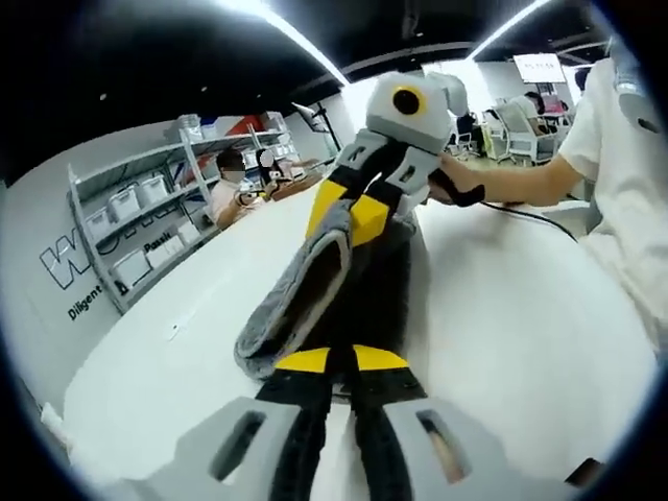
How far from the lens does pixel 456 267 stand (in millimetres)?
201

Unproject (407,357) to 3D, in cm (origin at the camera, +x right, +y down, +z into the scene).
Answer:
(4.9, 7.6, 13.8)

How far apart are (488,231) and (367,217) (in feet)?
0.652

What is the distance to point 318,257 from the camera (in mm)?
103

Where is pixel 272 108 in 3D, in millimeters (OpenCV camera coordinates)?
(-1644, -3609, 4568)

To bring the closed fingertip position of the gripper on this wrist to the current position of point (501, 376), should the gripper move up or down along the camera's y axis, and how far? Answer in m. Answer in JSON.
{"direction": "down", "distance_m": 0.027}

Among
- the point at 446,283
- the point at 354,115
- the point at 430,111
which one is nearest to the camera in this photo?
the point at 430,111

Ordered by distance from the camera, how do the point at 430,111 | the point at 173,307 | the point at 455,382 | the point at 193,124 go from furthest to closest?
the point at 193,124 > the point at 173,307 > the point at 430,111 > the point at 455,382

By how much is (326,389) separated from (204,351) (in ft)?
0.754

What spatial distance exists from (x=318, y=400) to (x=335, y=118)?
21.262 ft

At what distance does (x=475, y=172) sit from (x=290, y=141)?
5.313 metres

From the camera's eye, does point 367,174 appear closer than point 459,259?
Yes

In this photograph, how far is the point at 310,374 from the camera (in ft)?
0.264

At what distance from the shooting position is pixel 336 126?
5.425 metres

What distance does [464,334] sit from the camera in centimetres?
13.2

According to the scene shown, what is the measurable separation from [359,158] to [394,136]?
4.0 centimetres

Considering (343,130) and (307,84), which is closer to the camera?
(307,84)

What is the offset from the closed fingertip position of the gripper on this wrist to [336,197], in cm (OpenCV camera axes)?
(0.2, -8.4, 1.4)

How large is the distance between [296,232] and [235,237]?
0.425 meters

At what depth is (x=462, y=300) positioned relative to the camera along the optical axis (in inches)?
6.38

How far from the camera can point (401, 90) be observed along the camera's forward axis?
0.405ft

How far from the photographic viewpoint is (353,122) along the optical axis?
17.438 ft

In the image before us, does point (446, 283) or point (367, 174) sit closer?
point (367, 174)

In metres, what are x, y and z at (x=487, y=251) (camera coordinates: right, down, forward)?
(0.164, 0.001, 0.200)

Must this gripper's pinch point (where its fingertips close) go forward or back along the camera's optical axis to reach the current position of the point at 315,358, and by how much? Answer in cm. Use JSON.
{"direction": "back", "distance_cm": 2.8}

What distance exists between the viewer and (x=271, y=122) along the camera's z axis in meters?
4.353

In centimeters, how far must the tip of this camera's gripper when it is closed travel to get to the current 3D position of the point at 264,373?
5.6
